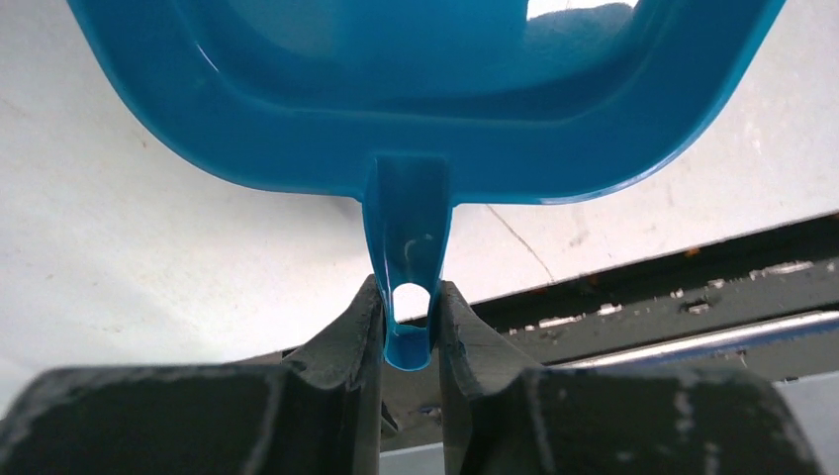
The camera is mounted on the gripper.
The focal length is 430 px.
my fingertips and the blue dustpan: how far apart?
6 cm.
